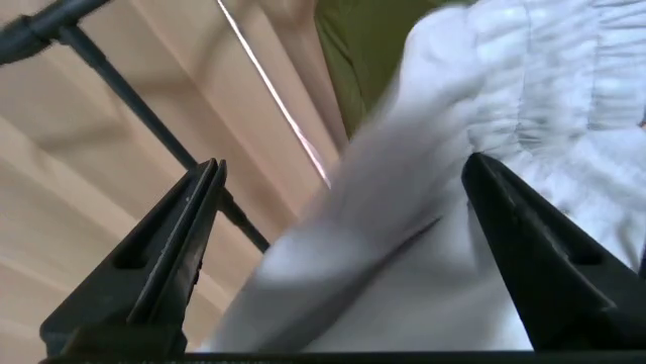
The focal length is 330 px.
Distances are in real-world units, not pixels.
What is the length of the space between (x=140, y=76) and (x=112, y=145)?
16.1 centimetres

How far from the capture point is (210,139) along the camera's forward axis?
2.311ft

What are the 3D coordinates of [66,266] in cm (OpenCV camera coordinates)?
(-61.1, 20.5, 77.8)

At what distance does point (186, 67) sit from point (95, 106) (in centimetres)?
18.5

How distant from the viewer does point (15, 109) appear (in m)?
0.569

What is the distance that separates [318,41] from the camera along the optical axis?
0.653 meters

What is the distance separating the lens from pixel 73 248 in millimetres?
757

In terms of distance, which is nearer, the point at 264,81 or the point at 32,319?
the point at 264,81

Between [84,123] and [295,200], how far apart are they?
48.2cm

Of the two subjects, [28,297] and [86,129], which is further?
[28,297]

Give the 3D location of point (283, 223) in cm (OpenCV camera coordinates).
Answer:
(-10.0, 11.6, 90.1)

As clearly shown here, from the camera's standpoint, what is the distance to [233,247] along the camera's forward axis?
91.2cm

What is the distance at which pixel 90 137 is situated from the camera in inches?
24.89

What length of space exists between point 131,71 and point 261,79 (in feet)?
0.766

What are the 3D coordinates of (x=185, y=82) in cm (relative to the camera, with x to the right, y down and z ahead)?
(-25.8, -19.1, 62.7)

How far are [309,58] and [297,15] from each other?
0.082m

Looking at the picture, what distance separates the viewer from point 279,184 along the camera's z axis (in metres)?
0.818

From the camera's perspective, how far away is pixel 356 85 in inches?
26.15

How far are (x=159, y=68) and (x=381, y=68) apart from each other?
0.408 metres

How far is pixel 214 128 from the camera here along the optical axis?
0.695m
